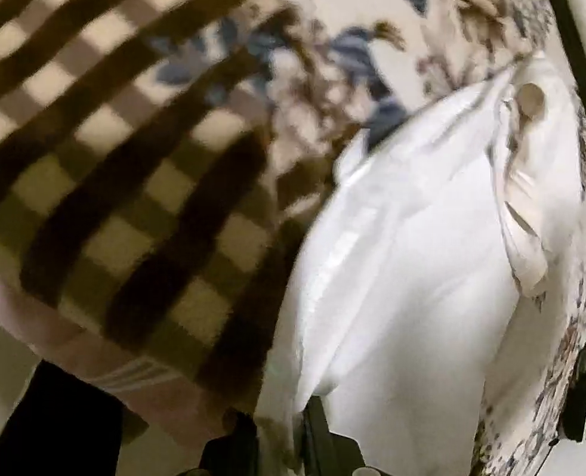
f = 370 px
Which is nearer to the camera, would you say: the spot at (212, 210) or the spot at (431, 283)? spot at (212, 210)
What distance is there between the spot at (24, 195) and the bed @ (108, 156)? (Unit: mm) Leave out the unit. 33
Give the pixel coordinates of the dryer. not found
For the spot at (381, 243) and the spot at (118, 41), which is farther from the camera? spot at (381, 243)
